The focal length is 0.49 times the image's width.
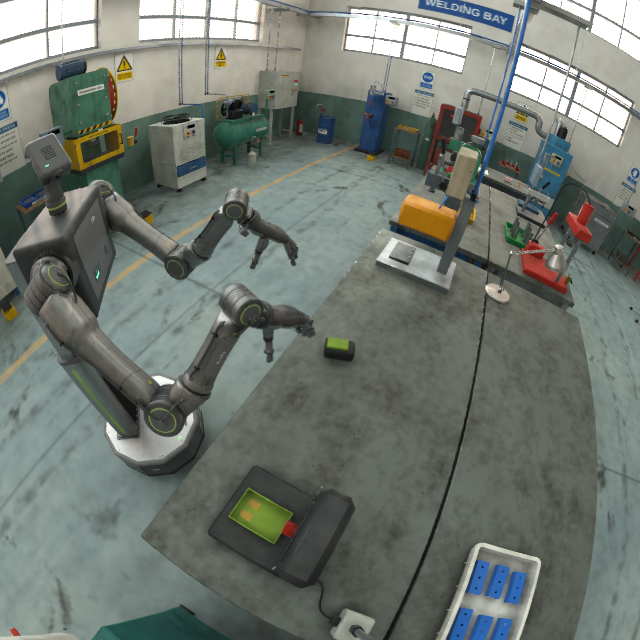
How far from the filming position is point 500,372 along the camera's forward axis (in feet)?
4.061

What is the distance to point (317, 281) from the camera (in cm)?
287.1

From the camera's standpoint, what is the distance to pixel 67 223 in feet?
2.031

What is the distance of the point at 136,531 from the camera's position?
1.254 metres

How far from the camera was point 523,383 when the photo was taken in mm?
1204

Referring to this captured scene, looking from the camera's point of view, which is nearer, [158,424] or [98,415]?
[158,424]

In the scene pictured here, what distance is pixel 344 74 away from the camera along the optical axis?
5.833 m

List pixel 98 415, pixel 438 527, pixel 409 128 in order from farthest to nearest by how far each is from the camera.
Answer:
1. pixel 409 128
2. pixel 98 415
3. pixel 438 527

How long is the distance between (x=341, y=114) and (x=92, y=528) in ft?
27.498

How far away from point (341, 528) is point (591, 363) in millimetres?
3501

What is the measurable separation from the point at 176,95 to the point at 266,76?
86.85 inches

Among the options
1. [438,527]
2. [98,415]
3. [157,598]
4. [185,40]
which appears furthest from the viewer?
[185,40]

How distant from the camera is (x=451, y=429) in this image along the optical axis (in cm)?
103.0

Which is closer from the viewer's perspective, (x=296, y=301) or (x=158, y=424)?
(x=158, y=424)

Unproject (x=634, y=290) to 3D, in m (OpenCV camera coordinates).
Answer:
(6.303, -0.591, 4.075)

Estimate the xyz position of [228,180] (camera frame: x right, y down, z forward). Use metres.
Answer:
(-1.406, -2.143, 4.399)

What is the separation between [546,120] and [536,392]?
666.0 centimetres

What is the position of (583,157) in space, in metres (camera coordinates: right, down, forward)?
(5.602, -3.455, 4.425)

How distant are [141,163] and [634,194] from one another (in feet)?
31.938

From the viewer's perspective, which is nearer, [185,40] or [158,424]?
[158,424]

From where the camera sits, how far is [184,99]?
13.068 ft

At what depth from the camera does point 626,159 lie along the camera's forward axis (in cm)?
380.8

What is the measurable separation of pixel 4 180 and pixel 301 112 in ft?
22.606
